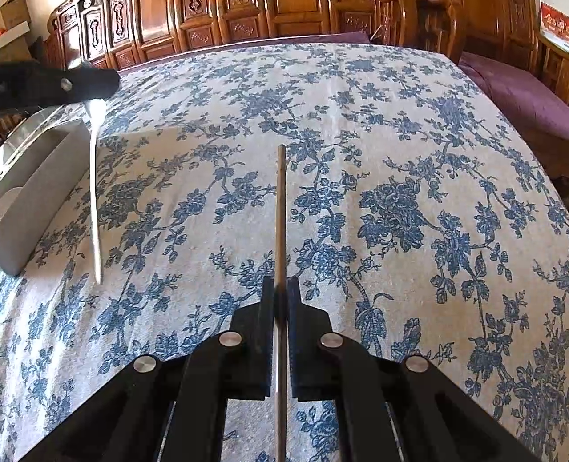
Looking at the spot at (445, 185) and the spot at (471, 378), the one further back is the spot at (445, 185).
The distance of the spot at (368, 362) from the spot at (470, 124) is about 0.305 metres.
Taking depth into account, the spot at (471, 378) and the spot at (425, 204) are 0.125 metres apart.
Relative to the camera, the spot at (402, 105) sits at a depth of 0.275 metres.
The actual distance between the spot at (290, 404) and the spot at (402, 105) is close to 0.312 metres.
